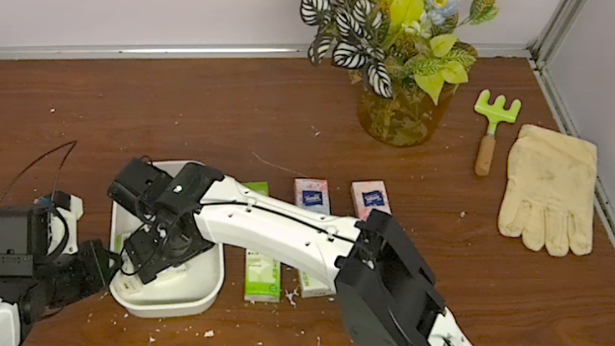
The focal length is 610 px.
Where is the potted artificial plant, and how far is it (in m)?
(404, 48), 0.930 m
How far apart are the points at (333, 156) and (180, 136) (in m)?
0.28
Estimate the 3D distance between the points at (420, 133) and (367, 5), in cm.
27.5
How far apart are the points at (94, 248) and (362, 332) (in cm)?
36.3
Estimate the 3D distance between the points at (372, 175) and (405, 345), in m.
0.48
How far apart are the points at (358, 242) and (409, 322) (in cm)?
9.2
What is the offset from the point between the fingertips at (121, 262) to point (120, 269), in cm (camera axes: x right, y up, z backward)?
0.2, -0.4, 2.3
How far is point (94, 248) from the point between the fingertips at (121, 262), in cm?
10.6
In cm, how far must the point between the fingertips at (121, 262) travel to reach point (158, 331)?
11.2
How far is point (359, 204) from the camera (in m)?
0.98
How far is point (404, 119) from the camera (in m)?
1.09
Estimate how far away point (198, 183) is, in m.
0.70
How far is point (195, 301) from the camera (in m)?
0.85
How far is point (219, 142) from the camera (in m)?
1.10
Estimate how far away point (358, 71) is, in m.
0.93
